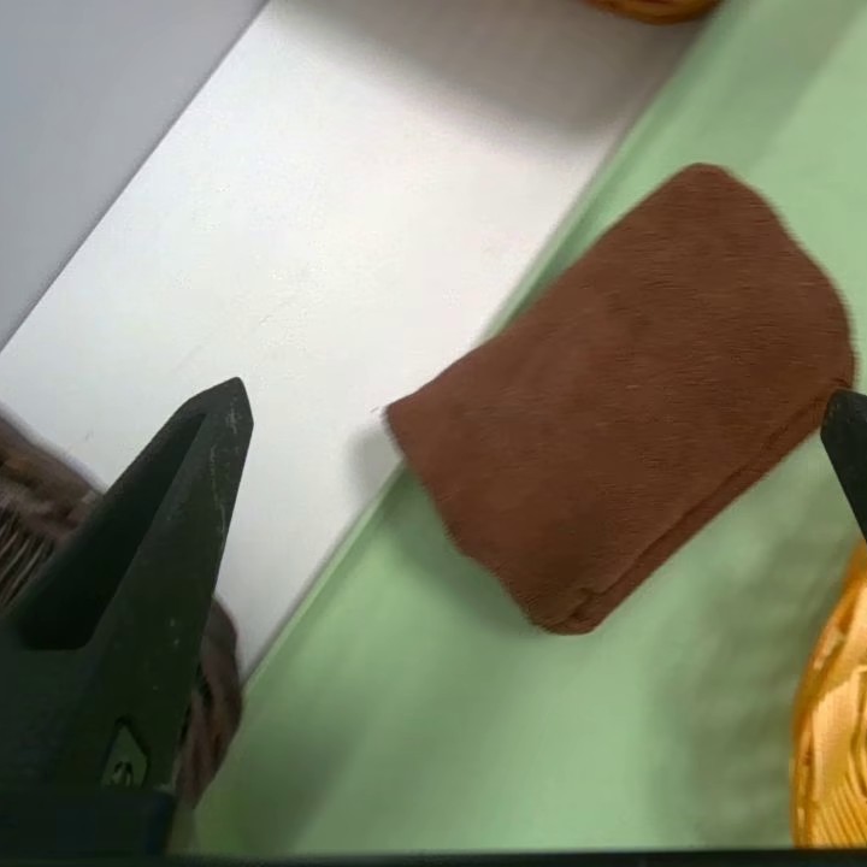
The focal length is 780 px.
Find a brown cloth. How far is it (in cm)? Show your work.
Location: (590, 435)
Opposite edges: (458, 545), (810, 258)
Apparent span = sqrt((810 - 458)**2 + (545 - 258)**2) = 454 px
Real span ~ 12.1 cm
Distance from the camera = focal length * real span / apparent span = 780 * 12.1 / 454 = 20.8 cm
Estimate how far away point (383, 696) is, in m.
0.254
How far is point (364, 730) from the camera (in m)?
0.252
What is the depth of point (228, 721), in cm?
16.8
